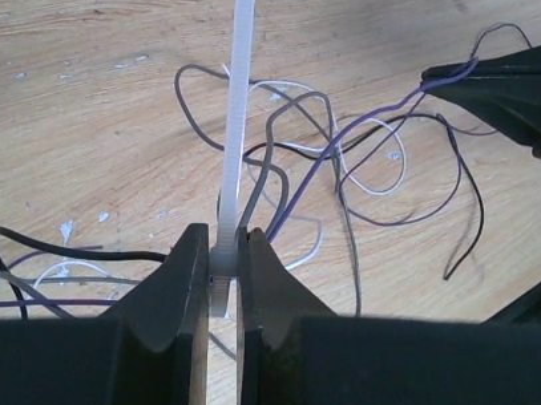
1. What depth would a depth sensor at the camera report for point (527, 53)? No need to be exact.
Around 30 centimeters.
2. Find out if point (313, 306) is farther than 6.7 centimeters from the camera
Yes.
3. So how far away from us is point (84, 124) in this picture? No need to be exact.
Around 32 centimeters.
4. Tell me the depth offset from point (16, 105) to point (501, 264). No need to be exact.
Around 19 centimeters.
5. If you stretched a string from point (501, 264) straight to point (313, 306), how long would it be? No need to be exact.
Around 46 centimeters.
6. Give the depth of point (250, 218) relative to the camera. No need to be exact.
Around 38 centimeters.
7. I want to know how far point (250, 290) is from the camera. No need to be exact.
Around 10 centimeters.
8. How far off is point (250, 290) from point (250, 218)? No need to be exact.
Around 28 centimeters.
